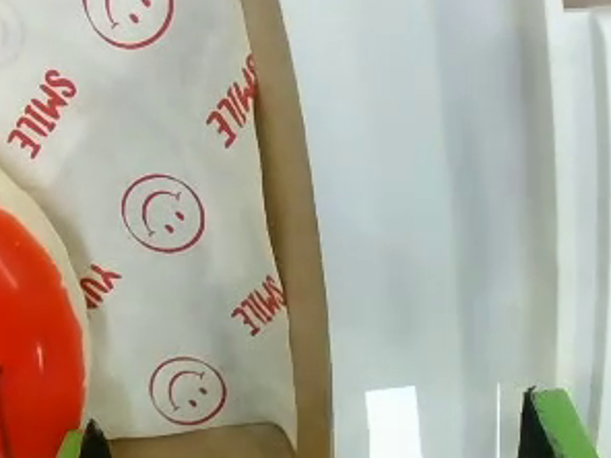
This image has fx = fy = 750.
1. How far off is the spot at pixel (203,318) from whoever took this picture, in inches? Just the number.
6.4
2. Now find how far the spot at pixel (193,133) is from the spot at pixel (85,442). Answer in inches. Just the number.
2.5
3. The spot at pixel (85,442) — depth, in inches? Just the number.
5.3
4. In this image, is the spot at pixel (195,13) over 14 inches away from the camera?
no
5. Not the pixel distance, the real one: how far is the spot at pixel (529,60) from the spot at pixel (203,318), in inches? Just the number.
3.4
